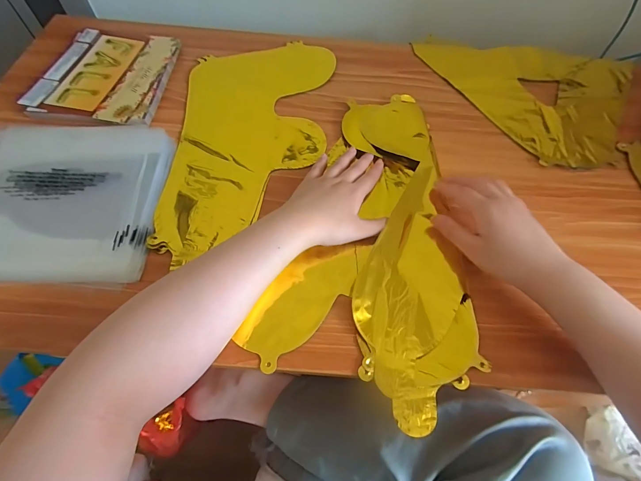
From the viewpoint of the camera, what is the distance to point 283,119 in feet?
1.565

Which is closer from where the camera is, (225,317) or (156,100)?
(225,317)

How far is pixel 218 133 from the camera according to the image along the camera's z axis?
45.3cm

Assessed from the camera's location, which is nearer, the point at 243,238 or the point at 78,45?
the point at 243,238

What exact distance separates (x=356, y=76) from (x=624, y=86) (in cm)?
44.5

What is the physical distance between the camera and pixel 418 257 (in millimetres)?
370

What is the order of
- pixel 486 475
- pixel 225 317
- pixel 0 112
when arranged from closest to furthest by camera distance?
pixel 225 317, pixel 486 475, pixel 0 112

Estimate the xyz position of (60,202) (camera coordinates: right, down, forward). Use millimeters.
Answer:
(-305, -44, 385)

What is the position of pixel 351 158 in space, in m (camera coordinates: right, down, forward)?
(0.042, -0.110, 0.441)

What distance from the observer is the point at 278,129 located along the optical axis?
0.468 metres

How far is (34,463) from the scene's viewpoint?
21.6cm

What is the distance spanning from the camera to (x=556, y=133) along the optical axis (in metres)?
0.486

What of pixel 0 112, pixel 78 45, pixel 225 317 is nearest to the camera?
pixel 225 317

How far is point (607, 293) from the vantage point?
0.292 metres

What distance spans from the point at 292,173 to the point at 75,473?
0.350 metres

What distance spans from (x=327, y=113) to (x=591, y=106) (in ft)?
1.383

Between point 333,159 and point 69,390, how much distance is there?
0.366 m

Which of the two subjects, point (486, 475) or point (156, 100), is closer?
point (486, 475)

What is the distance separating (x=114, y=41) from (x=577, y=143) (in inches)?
28.40

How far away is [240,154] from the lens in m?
0.444

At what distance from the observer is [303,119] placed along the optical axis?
47.4 cm

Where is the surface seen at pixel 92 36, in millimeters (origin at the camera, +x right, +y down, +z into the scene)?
(-364, -326, 523)

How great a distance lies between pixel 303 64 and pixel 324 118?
0.128 meters
